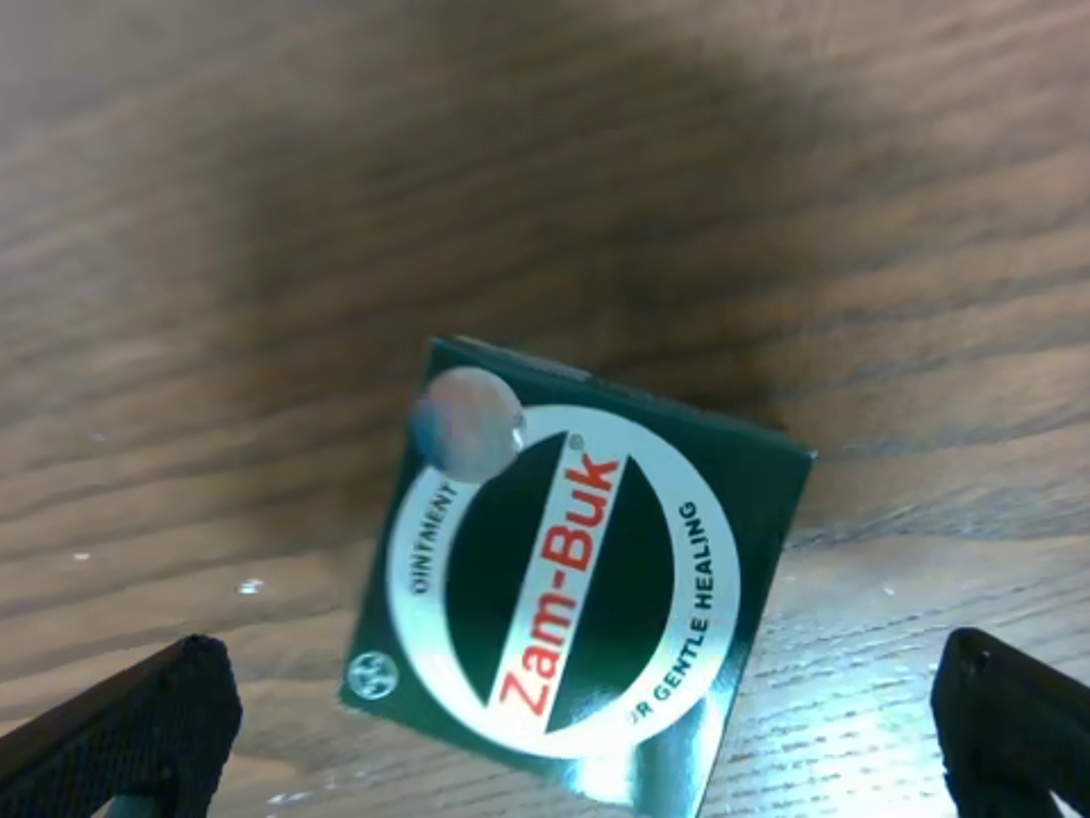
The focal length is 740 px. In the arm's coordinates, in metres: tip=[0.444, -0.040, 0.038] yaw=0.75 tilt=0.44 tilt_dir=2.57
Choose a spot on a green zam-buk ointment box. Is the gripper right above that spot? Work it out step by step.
Green zam-buk ointment box: pixel (573, 596)
Going straight down, the gripper lands at: (576, 624)
Offset right in the picture ≈ 0.000 m
Offset up in the picture ≈ 0.004 m
Picture right, in the arm's axes = (cos(yaw), sin(yaw)) = (cos(0.75), sin(0.75)) = (0.732, 0.682)
Picture up, in the arm's axes = (-sin(yaw), cos(yaw)) = (-0.682, 0.732)
Move = offset right × picture right + offset up × picture up = 0.000 × (0.732, 0.682) + 0.004 × (-0.682, 0.732) = (-0.003, 0.003) m
Goal = tip + move = (0.444, -0.040) + (-0.003, 0.003) = (0.441, -0.037) m
Length of the move = √((-0.003)² + 0.003²) = 0.004 m
Lined up (within 0.02 m)? 0.004 < 0.02, so yes
